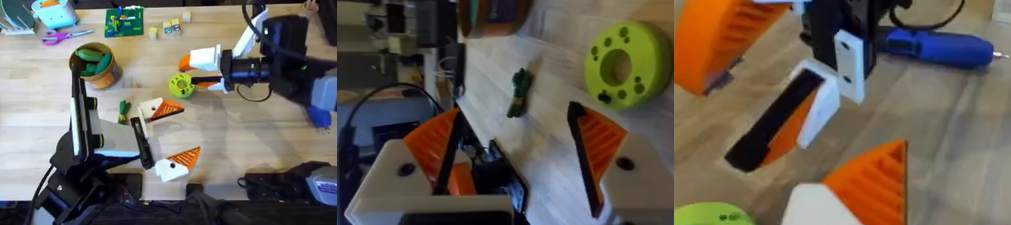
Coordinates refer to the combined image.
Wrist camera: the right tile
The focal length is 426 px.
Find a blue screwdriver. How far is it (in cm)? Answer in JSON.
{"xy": [939, 45], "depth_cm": 59.8}
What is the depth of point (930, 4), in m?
0.827
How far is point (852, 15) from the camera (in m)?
0.277
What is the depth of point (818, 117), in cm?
32.6
